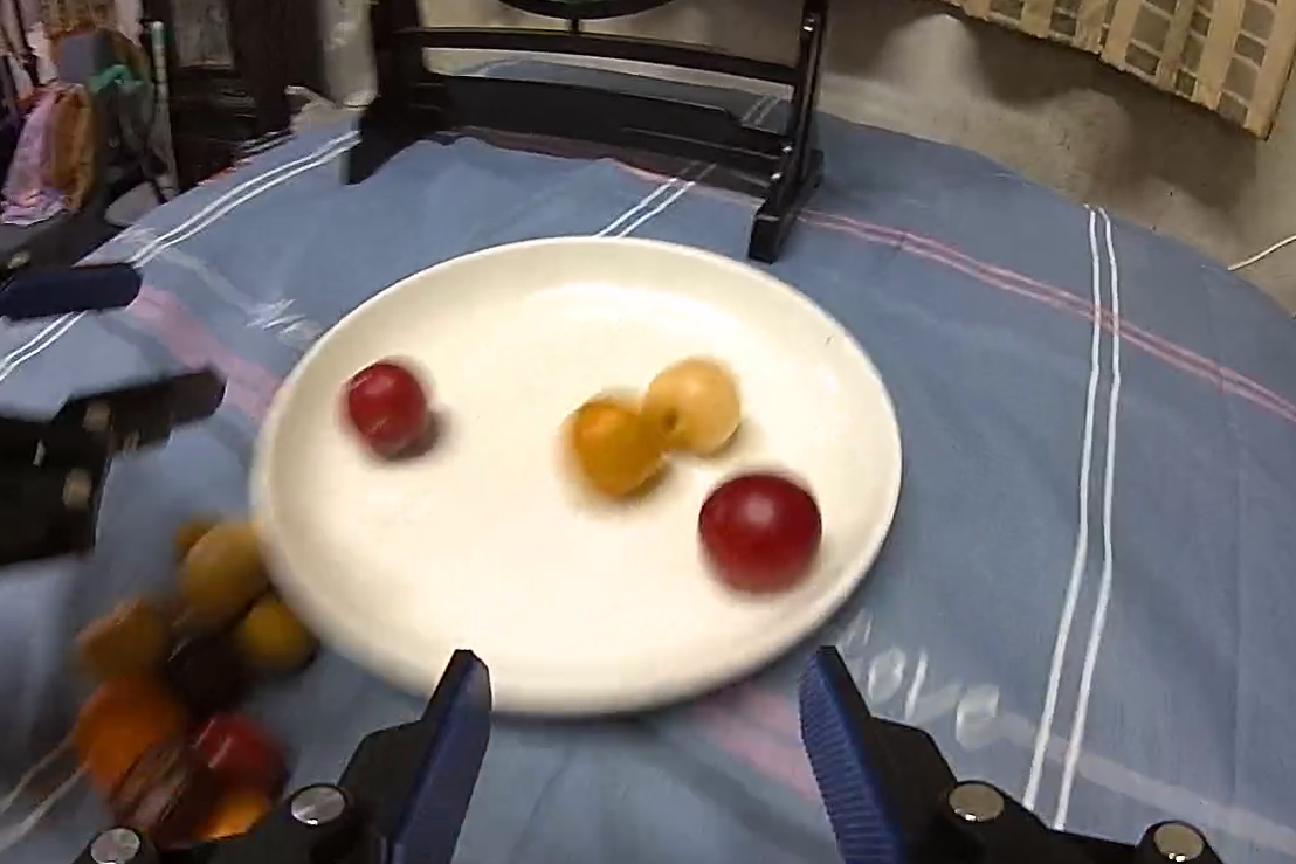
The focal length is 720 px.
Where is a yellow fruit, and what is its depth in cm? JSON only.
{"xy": [693, 402], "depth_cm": 27.6}
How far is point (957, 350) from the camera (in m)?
0.35
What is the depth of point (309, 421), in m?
0.28
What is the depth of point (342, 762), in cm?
20.9
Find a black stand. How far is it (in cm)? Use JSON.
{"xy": [420, 102], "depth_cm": 52.5}
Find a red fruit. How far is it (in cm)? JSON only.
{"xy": [758, 524], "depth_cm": 22.9}
